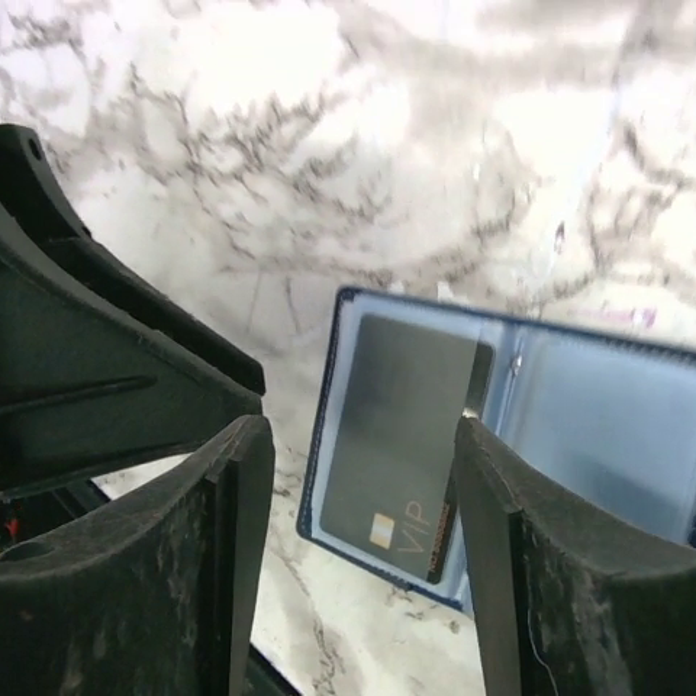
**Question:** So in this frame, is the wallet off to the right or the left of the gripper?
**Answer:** Right

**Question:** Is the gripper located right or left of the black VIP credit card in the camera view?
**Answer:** Left

